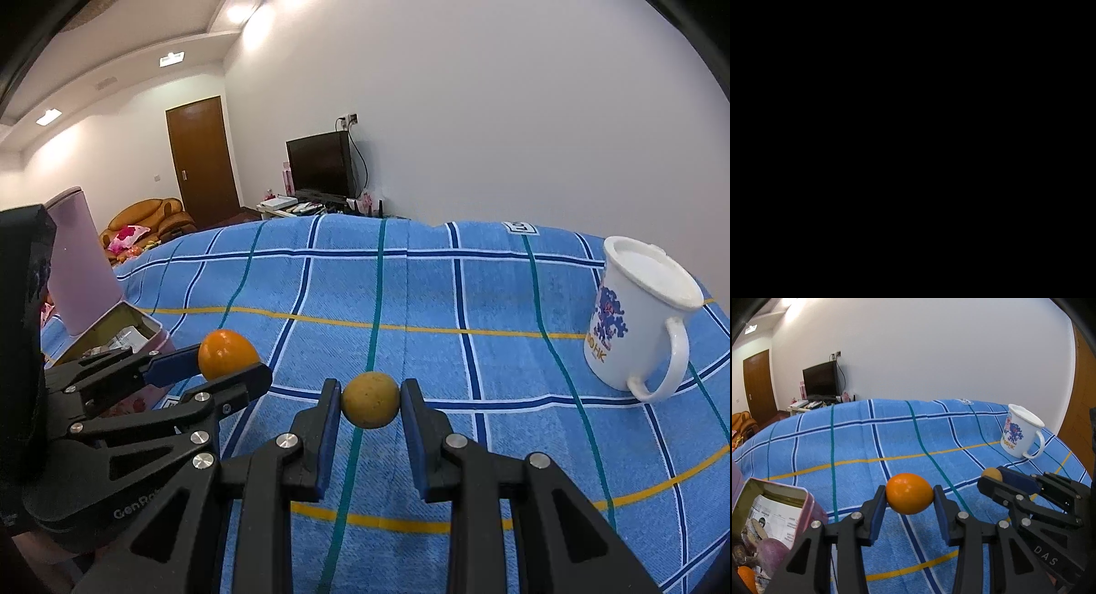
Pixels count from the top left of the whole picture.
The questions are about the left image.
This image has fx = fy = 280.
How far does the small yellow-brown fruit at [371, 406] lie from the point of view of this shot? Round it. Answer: Somewhere near 11 centimetres.
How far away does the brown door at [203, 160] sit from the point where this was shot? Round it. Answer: I'd estimate 311 centimetres.
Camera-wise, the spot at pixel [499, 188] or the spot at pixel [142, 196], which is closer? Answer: It's the spot at pixel [499, 188].
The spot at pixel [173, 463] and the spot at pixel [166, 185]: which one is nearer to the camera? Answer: The spot at pixel [173, 463] is closer.
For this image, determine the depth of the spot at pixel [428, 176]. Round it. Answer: The spot at pixel [428, 176] sits about 127 centimetres away.
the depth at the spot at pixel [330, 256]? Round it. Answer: 28 centimetres.
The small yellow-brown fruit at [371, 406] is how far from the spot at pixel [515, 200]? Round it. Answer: Looks like 119 centimetres.
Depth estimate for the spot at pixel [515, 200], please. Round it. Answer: 99 centimetres or so.
